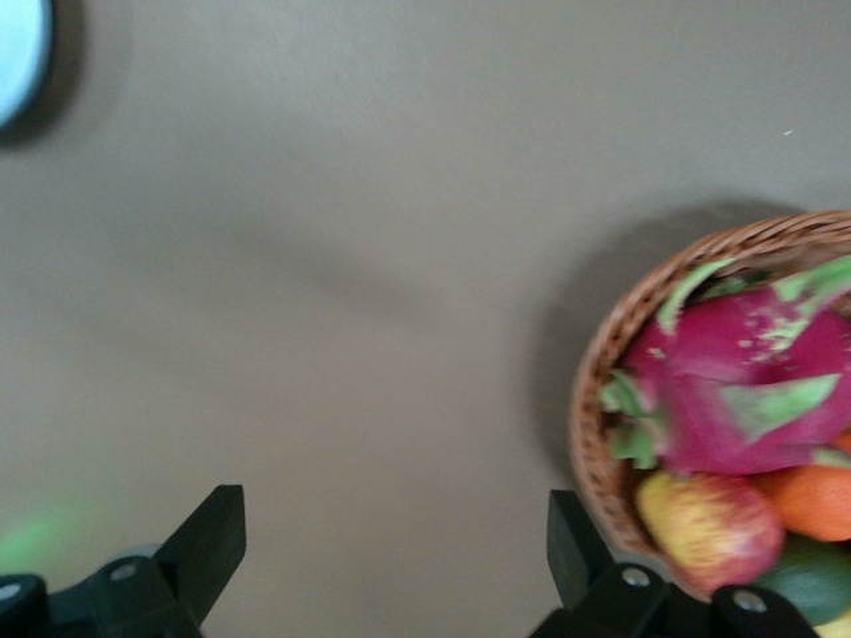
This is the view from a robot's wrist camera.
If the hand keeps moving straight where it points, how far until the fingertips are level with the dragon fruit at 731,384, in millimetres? 79
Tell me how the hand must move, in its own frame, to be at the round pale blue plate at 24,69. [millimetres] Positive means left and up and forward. 288, 230, 234
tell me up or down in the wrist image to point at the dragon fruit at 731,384 up
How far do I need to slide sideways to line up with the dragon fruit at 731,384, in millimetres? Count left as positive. -152
